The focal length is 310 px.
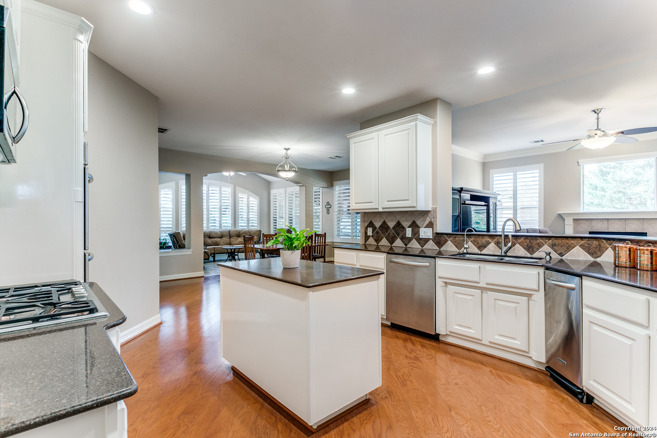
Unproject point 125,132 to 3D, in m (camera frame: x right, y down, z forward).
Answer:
(-2.02, -0.87, 3.09)

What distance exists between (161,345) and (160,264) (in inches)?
131

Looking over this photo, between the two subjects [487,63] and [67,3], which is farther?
[487,63]

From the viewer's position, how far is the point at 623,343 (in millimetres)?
1699

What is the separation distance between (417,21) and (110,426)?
2.64 meters

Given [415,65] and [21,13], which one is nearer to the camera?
[21,13]

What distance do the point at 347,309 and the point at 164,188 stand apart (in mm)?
8373

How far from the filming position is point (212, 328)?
3430 mm

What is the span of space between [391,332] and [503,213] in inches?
185

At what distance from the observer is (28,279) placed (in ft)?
5.00

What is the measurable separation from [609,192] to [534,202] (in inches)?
44.6

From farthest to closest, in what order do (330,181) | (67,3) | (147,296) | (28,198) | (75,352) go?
(330,181)
(147,296)
(67,3)
(28,198)
(75,352)

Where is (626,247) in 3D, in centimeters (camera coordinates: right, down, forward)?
(210, 20, 219)

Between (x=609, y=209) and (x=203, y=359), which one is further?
(x=609, y=209)

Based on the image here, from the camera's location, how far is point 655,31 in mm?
2312

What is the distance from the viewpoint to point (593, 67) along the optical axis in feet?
9.37

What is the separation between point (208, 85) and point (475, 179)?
572cm

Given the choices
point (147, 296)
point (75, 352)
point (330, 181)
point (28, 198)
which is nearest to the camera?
point (75, 352)

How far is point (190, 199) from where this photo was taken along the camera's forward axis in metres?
6.16

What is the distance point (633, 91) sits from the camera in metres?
3.52

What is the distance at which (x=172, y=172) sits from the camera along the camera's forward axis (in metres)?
6.07

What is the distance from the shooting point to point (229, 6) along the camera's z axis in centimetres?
207

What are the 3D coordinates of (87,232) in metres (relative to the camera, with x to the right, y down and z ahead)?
(-1.37, 0.07, 1.76)
